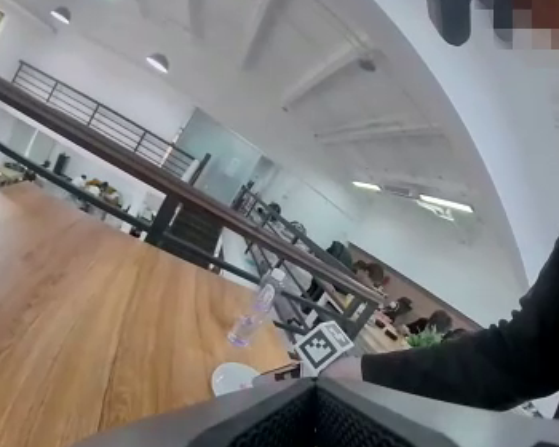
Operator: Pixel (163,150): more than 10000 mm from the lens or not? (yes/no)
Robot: no
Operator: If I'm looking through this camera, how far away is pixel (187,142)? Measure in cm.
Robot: Estimated at 622.7 cm.
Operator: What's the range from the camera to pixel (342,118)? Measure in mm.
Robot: I'd estimate 4751 mm.
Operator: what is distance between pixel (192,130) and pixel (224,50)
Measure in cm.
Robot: approx 214.8 cm
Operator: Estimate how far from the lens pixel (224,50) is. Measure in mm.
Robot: About 4895 mm from the camera.
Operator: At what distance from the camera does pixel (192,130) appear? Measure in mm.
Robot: About 6216 mm.
